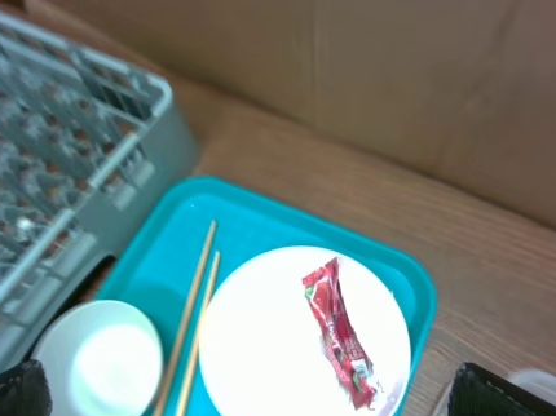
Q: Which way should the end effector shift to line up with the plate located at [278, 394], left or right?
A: Right.
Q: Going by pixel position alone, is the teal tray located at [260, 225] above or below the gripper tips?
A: Above.
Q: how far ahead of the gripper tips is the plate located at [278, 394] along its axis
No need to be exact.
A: Approximately 21cm.
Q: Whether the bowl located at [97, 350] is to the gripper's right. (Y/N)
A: N.
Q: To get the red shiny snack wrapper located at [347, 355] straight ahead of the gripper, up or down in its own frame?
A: Down.
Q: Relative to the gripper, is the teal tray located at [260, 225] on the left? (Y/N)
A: N.
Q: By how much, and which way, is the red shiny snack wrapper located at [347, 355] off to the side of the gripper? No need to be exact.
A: Right: 9cm.
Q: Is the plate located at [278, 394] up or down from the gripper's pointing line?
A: Down.
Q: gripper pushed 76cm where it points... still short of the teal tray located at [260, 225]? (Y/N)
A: N.
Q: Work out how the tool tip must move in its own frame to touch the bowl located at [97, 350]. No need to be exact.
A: Left: 15cm / down: 21cm / forward: 25cm.
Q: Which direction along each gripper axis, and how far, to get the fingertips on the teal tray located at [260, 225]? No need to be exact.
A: Right: 1cm / down: 11cm / forward: 34cm.
